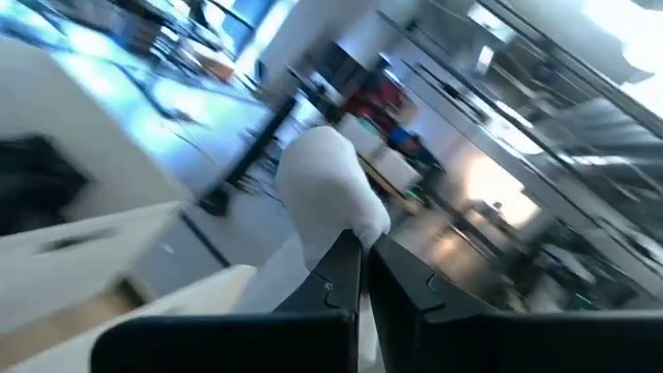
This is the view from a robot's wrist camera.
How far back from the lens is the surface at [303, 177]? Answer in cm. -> 11.8
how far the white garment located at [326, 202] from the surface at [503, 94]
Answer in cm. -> 438.0
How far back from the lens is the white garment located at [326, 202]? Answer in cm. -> 11.3
